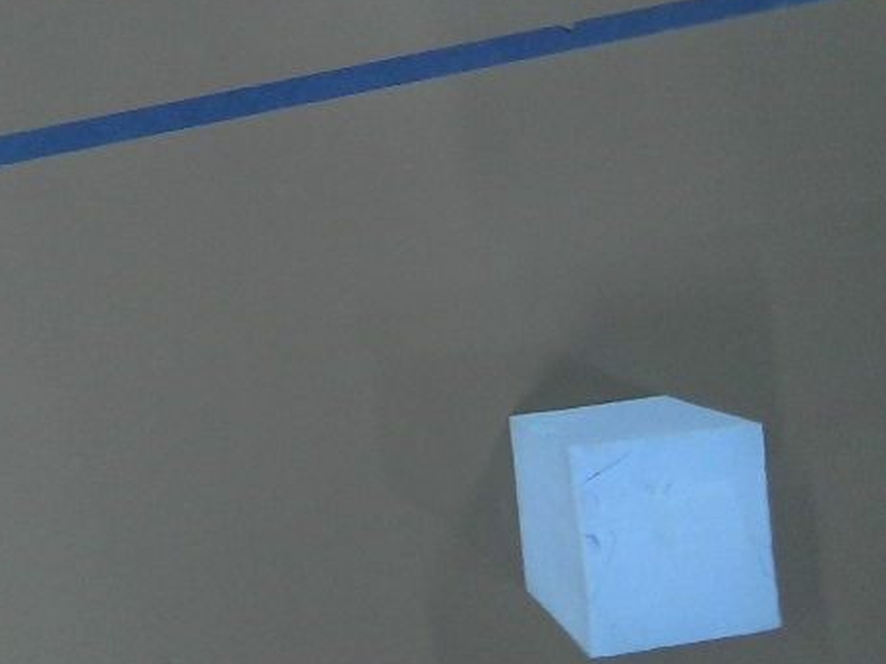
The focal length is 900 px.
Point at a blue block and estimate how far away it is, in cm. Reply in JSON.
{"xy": [643, 508], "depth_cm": 26.2}
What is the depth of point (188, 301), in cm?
31.3
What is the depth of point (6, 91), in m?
0.308
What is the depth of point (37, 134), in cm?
30.9
